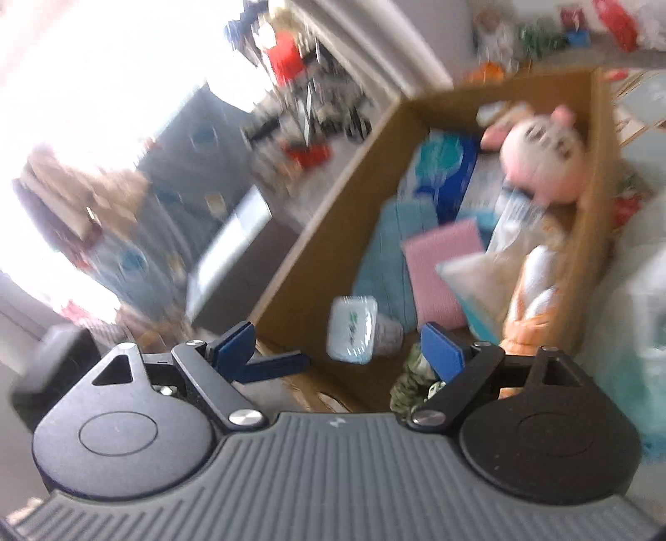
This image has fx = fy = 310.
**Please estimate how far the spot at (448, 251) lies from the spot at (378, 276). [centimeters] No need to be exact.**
10

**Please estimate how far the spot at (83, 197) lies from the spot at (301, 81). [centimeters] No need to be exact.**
153

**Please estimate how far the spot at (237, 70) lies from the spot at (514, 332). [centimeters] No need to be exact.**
267

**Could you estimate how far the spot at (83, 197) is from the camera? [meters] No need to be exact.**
1.31

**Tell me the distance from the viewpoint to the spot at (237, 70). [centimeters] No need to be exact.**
215

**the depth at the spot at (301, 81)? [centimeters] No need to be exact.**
182

